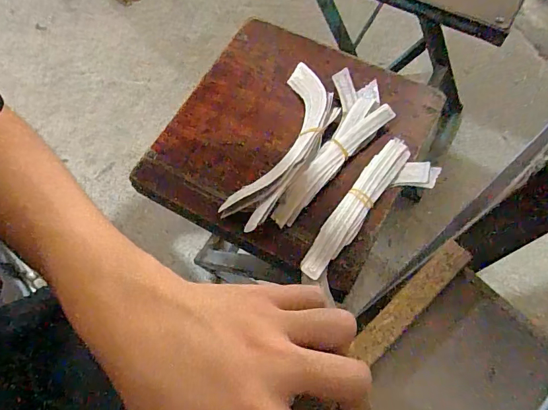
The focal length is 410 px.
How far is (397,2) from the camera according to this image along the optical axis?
1.822ft

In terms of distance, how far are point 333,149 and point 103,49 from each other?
1.045 metres

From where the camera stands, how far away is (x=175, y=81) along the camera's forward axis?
118.7 centimetres

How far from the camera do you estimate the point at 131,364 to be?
0.658 feet

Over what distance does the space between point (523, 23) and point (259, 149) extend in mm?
1065

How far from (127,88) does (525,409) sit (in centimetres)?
118.9

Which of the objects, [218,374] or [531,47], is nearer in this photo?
[218,374]

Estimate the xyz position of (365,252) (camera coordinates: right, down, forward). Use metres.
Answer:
(0.102, 0.053, 0.459)

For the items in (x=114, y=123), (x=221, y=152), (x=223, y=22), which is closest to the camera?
(x=221, y=152)

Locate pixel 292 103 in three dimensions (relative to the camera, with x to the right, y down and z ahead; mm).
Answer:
(24, -130, 527)

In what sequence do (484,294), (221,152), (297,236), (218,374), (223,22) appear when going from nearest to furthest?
(218,374), (484,294), (297,236), (221,152), (223,22)

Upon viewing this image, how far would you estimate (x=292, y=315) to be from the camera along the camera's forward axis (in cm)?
22.1

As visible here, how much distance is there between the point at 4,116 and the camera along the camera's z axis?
28.9 cm

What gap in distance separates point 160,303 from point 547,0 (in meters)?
1.505

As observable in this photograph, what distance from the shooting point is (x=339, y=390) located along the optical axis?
0.202 m

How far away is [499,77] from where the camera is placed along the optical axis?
3.583ft

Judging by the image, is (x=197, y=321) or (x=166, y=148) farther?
(x=166, y=148)

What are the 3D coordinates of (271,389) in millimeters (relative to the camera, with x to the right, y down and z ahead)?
(-1, 87, 194)

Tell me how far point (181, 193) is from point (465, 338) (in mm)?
340

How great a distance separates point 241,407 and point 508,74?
121.0 cm

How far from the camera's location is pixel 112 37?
4.189 feet

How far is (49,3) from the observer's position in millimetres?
1369
